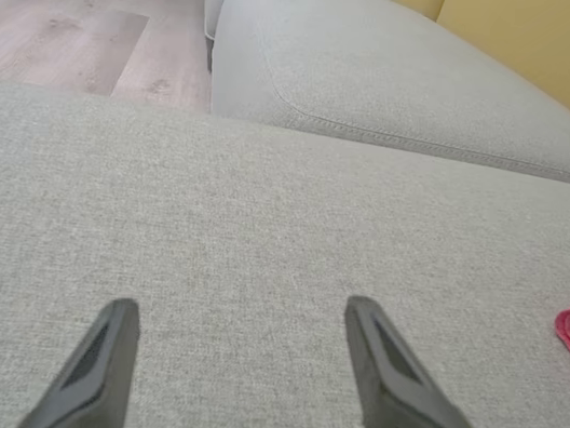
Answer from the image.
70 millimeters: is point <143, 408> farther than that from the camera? Yes.
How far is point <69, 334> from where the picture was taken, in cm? 17.5 centimeters.
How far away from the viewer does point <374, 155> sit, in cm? 41.5 centimeters.
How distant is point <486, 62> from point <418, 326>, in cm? 89.8 centimeters.
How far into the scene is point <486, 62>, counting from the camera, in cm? 101.3 centimeters.
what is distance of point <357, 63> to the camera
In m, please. 0.745 meters.
